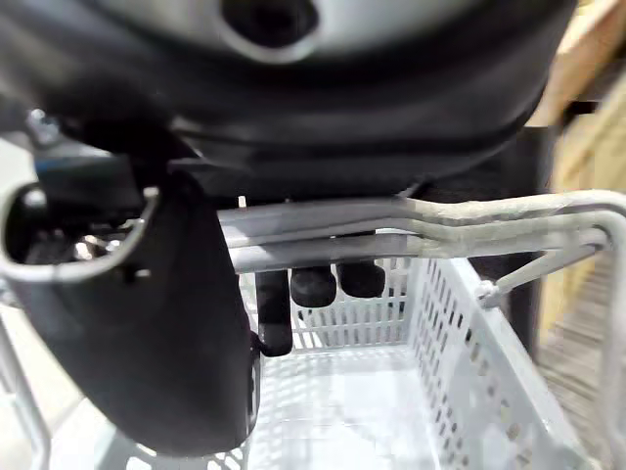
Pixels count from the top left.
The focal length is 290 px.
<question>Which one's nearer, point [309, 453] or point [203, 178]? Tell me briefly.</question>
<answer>Point [203, 178], it seems.</answer>
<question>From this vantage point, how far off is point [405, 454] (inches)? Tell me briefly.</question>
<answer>Approximately 11.2 in.</answer>
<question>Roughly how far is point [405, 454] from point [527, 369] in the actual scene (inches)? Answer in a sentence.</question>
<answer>The distance is about 7.3 in.</answer>
